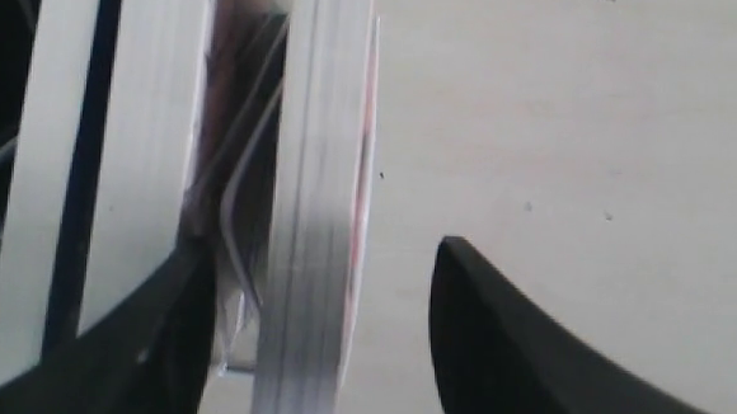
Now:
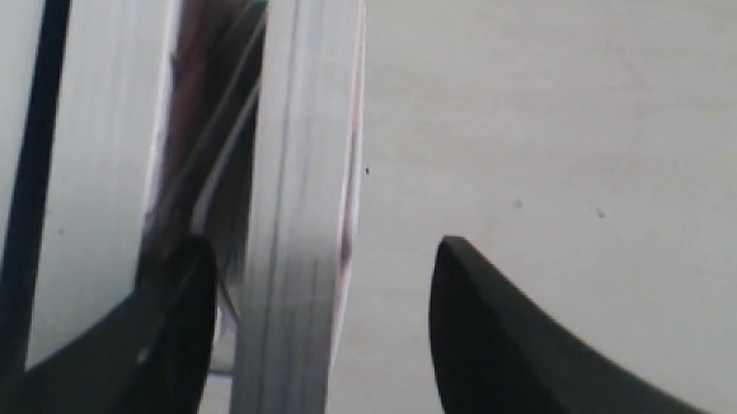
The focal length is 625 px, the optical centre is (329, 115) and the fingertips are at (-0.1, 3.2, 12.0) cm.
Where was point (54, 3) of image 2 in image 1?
[106, 7]
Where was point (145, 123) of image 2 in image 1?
[184, 112]
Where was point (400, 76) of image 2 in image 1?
[413, 85]
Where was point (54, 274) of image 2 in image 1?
[104, 247]
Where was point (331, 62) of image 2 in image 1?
[344, 59]
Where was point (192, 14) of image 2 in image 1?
[223, 23]
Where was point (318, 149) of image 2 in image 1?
[333, 135]
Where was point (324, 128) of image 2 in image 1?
[339, 118]
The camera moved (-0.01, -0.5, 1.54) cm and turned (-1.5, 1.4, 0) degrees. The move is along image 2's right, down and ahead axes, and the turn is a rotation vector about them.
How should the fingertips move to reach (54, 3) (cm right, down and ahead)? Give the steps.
In image 1: (106, 7)
Lens distortion: small
Without the rotation = (106, 7) rotated by (1.5, -1.4, 0) degrees = (87, -11)
Shift in x = 87 - 54 = 33 px
Pixels from centre = 87 - 329 = -242 px
Depth = (focal length · move right - pixels from centre · move ahead) / shift = (625 · (-0.01) - (-242) · 1.54) / 33 = (-6.25 - (-372.68)) / 33 = 366.43 / 33 = 11.1 cm
Right of the camera = (x - centre x) · depth / focal length = (54 - 329) · 11.1 / 625 = -4.9 cm
Down from the camera = (y - centre y) · depth / focal length = (3 - 115) · 11.1 / 625 = -2.0 cm
Offset = (right, down, depth) - fingertips = (-4.9, -2.0, 11.1) - (-0.1, 3.2, 12.0) = (-4.8, -5.2, -0.9) cm
Would closing now pinch that exact spot? no
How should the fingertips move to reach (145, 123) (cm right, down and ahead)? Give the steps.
In image 1: (184, 112)
Lens distortion: small
Without the rotation = (184, 112) rotated by (1.5, -1.4, 0) degrees = (168, 96)
Shift in y = 96 - 123 = -27 px
Pixels from centre = 96 - 115 = -19 px
Depth = (focal length · move down - pixels from centre · move ahead) / shift = (625 · (-0.5) - (-19) · 1.54) / (-27) = (-312.5 - (-29.26)) / (-27) = -283.24 / (-27) = 10.5 cm
Right of the camera = (x - centre x) · depth / focal length = (145 - 329) · 10.5 / 625 = -3.1 cm
Down from the camera = (y - centre y) · depth / focal length = (123 - 115) · 10.5 / 625 = 0.1 cm
Offset = (right, down, depth) - fingertips = (-3.1, 0.1, 10.5) - (-0.1, 3.2, 12.0) = (-3.0, -3.1, -1.5) cm
Would closing now pinch that exact spot? no
